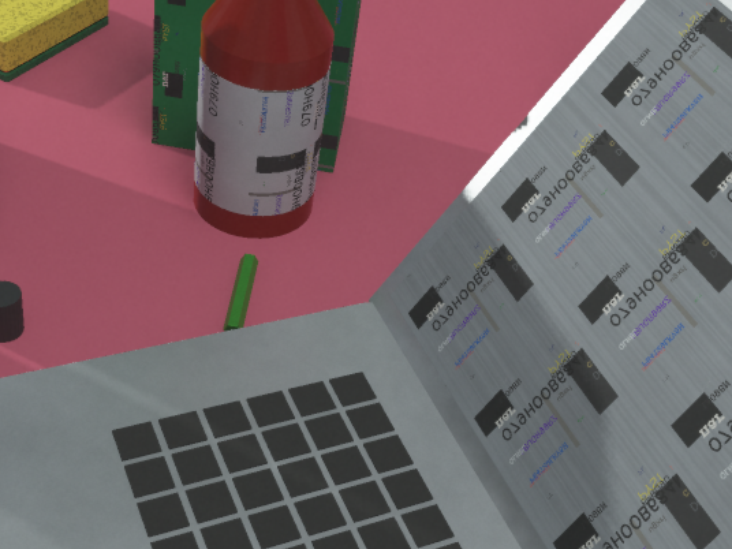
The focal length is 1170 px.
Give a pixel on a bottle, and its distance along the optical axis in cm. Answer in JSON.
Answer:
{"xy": [262, 92], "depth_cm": 54.3}

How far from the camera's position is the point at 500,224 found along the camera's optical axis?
515mm

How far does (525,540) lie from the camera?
1.519ft

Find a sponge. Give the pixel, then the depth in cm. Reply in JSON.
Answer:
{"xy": [32, 14], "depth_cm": 68.0}

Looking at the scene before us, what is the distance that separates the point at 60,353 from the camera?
0.527 m

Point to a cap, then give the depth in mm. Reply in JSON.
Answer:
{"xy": [2, 312], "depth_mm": 515}

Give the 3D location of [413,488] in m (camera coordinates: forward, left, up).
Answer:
(0.478, -0.019, -0.087)

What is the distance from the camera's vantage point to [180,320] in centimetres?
55.1

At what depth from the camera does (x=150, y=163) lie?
638mm

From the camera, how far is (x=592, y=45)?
50.6 cm

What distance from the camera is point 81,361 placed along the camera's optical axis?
1.671 feet

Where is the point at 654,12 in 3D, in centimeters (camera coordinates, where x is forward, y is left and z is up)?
(48.6, -12.2, 11.1)

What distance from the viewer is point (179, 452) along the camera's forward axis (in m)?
0.477
